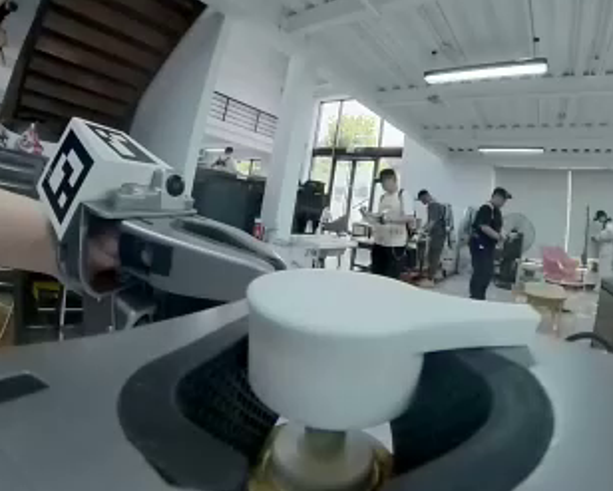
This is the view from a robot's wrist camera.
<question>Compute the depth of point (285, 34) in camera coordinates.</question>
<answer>That's 229.0 centimetres.</answer>
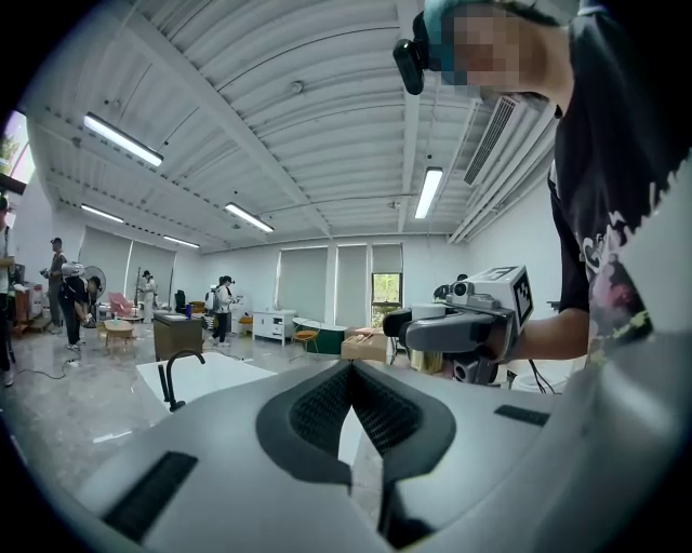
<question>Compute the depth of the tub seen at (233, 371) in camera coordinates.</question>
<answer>That's 99.3 centimetres.</answer>
